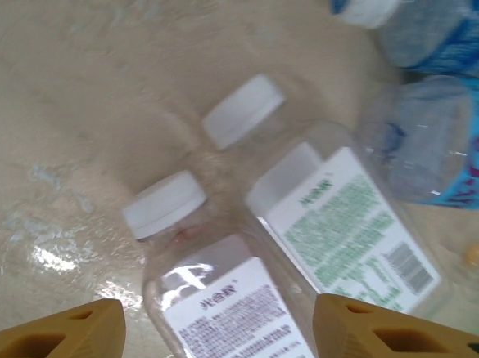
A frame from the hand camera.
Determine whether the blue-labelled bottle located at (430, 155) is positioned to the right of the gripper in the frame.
yes
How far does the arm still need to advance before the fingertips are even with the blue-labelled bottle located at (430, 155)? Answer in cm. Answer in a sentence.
The gripper's remaining advance to be level with the blue-labelled bottle located at (430, 155) is 8 centimeters.
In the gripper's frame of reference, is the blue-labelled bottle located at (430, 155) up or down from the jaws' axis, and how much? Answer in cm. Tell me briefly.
You'd move 2 centimeters up.
